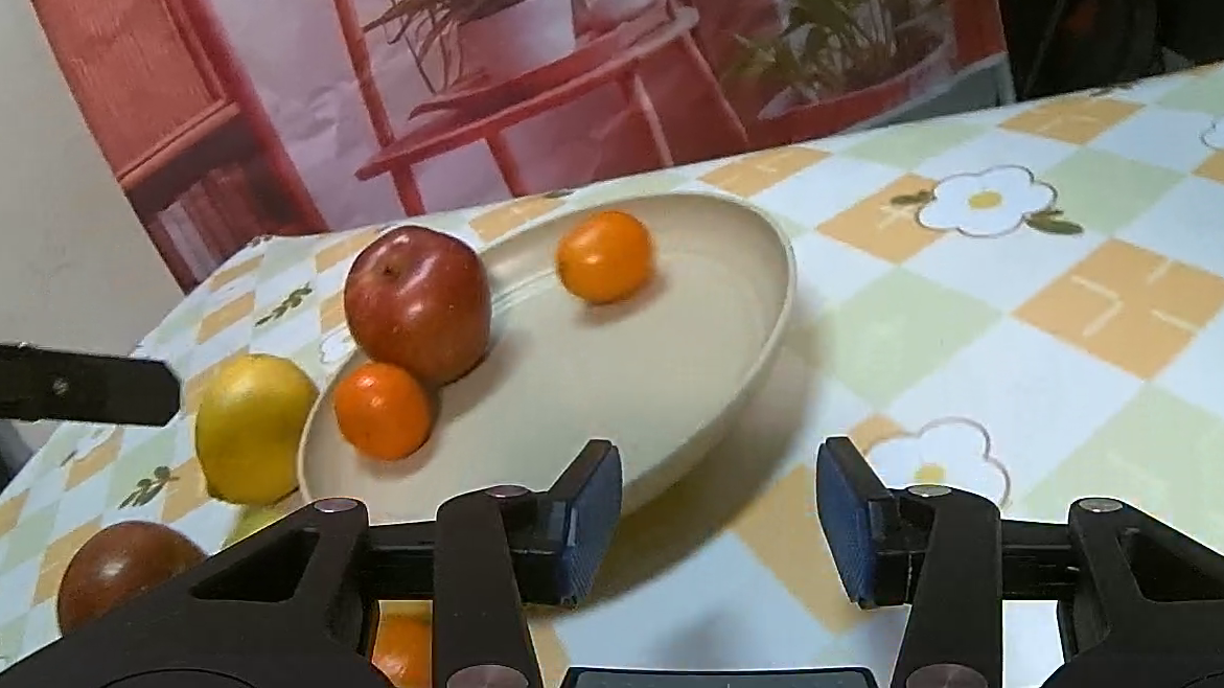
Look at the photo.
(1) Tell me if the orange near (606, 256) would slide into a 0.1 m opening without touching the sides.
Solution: yes
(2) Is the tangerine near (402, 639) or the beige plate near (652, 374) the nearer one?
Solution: the tangerine
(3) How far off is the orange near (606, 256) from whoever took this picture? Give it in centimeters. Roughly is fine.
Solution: 30 cm
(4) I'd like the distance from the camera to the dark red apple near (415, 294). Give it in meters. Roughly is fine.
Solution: 0.28 m
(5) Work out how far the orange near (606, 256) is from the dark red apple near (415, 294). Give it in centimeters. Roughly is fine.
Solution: 8 cm
